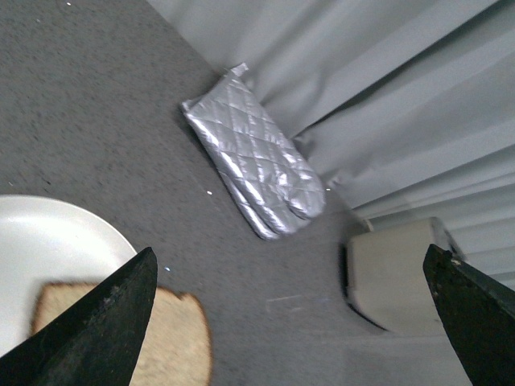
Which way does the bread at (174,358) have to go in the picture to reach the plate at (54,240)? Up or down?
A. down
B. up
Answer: B
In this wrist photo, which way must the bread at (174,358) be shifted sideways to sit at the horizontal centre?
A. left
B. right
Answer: B
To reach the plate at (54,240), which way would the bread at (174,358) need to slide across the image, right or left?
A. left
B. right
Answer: A
